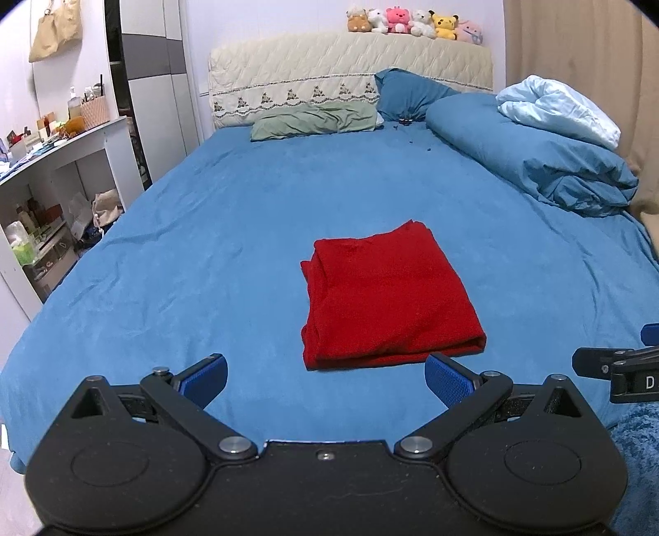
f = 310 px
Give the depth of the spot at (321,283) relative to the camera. Approximately 16.8 in.
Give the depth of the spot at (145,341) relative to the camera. Approximately 14.9 in.
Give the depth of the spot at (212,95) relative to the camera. Approximately 58.3 in.
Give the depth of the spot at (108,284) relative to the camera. Approximately 19.5 in.
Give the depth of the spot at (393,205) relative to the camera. Approximately 26.3 in.
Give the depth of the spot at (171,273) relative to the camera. Approximately 20.0 in.
